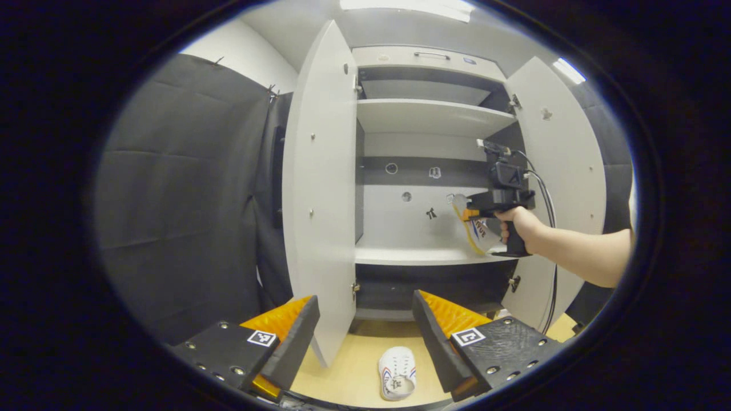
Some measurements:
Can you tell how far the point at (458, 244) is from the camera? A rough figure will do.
20 in
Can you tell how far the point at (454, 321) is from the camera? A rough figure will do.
3 in
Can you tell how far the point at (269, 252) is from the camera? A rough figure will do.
35 in
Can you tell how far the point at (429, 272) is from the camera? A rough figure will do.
26 in
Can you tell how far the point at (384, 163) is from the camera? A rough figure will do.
25 in
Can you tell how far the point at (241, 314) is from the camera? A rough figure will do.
25 in
